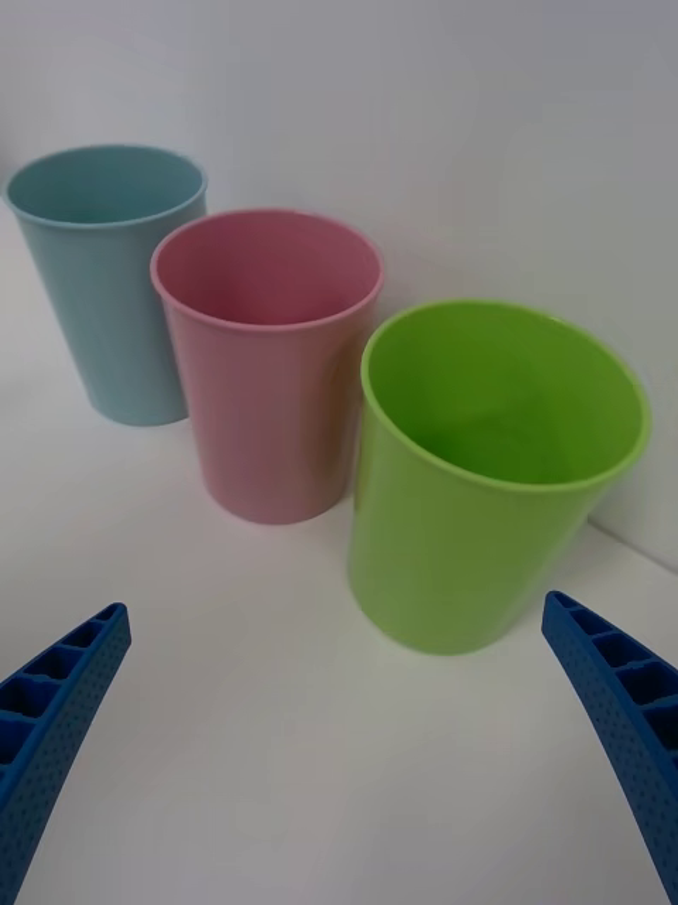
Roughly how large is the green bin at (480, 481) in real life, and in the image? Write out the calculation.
Real size ≈ 25.7 cm
Edge pixels: (356, 598), (561, 321)
Size in the image = √((561 - 356)² + (598 - 321)²) = 345 px
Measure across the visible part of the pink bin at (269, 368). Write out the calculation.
Real size ≈ 26.3 cm
Edge pixels: (251, 211), (328, 510)
Size in the image = √((328 - 251)² + (510 - 211)²) = 309 px
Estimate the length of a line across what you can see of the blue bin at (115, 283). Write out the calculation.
Real size ≈ 25.4 cm
Edge pixels: (104, 146), (104, 416)
Size in the image = 416 - 146 = 270 px
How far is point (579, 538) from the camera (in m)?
0.508
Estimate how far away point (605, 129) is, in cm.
37.5
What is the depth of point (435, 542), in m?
0.322
